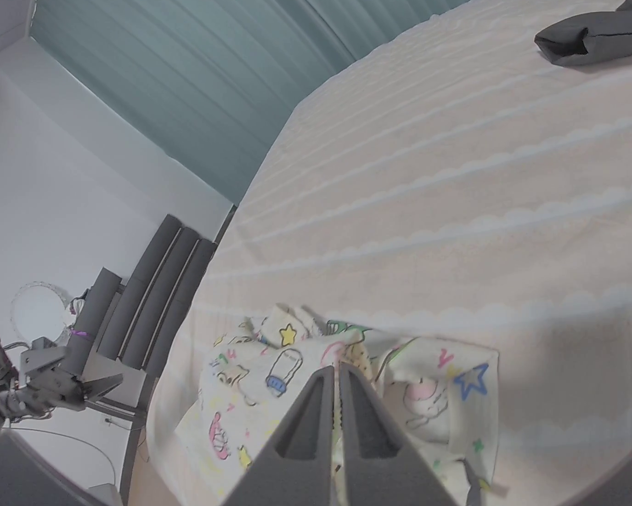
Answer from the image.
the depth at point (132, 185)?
around 1.58 m
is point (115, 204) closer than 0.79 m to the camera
no
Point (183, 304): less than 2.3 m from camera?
yes
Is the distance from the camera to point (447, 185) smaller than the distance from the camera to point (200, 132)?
yes
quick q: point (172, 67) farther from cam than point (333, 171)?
yes
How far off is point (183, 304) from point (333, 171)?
around 1.77 m
